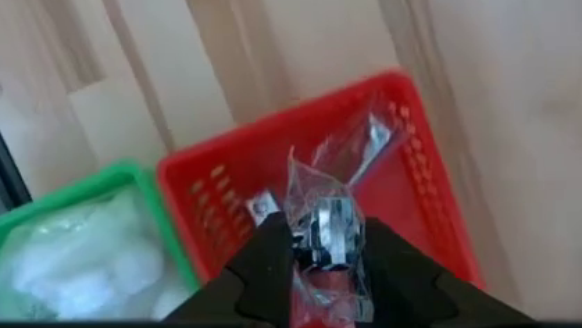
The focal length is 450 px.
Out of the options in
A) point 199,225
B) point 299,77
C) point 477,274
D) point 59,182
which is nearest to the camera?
point 477,274

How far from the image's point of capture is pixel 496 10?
0.21 m

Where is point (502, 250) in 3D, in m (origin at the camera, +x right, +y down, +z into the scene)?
(0.109, 0.045, 0.236)

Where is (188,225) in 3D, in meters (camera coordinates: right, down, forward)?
(-0.045, 0.027, 0.197)

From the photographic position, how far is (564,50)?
0.21 m

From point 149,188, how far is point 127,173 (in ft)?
0.04

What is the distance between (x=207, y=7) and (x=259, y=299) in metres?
0.20

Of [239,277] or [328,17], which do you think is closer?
[239,277]

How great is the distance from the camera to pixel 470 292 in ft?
0.22

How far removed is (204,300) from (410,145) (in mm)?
155

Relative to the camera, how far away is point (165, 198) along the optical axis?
0.20 metres

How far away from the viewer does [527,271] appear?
0.24 metres

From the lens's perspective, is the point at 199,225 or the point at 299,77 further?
the point at 299,77

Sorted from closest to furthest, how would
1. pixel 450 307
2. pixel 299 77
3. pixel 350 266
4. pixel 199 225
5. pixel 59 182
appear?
pixel 450 307
pixel 350 266
pixel 199 225
pixel 299 77
pixel 59 182

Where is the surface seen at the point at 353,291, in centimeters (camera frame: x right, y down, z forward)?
(1.3, 2.6, 9.3)

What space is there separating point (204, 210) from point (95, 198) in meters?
0.05

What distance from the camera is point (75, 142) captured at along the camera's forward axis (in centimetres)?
26.0

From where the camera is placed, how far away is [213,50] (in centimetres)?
23.4

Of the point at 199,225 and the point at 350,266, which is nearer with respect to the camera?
the point at 350,266

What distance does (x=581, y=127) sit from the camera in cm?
21.5

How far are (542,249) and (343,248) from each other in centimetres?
18.5

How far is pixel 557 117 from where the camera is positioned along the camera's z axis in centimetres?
21.6

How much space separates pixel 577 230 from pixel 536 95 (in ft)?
0.23
